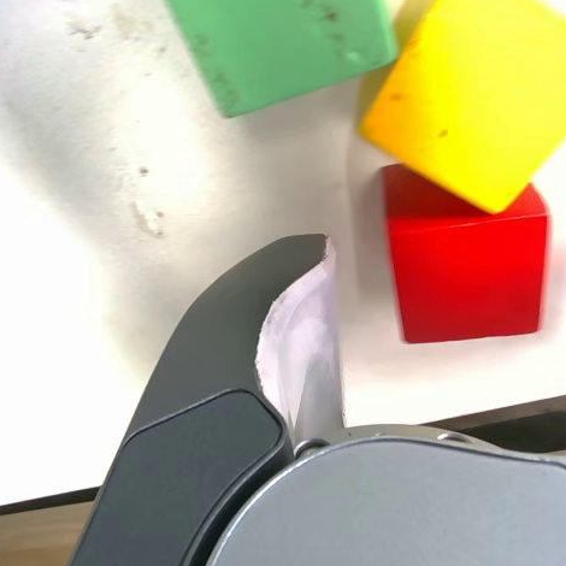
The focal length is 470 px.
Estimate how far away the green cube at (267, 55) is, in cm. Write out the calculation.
Physical size ~ 4.1 cm
Edges: (192, 55), (395, 55)
Size in pixels = 395 - 192 = 203 px
Distance from the camera = focal length * physical size / size in pixels = 470 * 4.1 / 203 = 9.5 cm
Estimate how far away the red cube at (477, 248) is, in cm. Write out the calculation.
Physical size ~ 4.0 cm
Edges: (389, 256), (549, 242)
Size in pixels = sqrt((549 - 389)**2 + (256 - 242)**2) = 161 px
Distance from the camera = focal length * physical size / size in pixels = 470 * 4.0 / 161 = 11.7 cm
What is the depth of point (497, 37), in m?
0.090
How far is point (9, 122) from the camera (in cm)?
14.8
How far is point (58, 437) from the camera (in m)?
0.260
